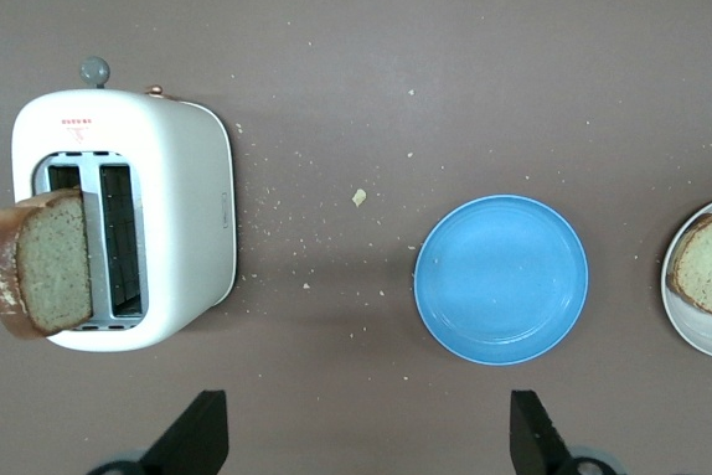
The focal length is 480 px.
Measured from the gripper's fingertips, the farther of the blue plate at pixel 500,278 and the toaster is the blue plate.
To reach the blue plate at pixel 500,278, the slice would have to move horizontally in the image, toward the right.
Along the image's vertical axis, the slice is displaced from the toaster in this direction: down.
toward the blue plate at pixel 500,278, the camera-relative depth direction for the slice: farther
